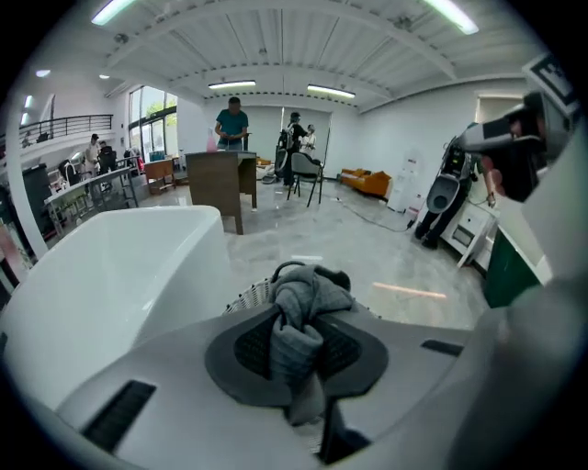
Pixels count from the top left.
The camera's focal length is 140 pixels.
Q1. Using depth, how far is pixel [291, 232] from pixel [356, 205]?
A1. 6.1ft.

Q2. Using depth, how far is pixel [379, 280] from pixel [261, 227]?
A2. 4.2ft.

Q3. Using depth, how far is pixel [181, 286] from pixel [244, 229]?
A3. 4.3ft.

Q4. depth of pixel [203, 140]
A4. 14.0ft.

Q5. How far off is pixel [261, 227] from whoever took this picture?
A5. 5.0ft.

Q6. How far off is pixel [181, 286] from whoever took this picture?
A6. 0.6ft.

Q7. How far into the scene is pixel [244, 229], counting from the camera?
A7. 4.8ft.

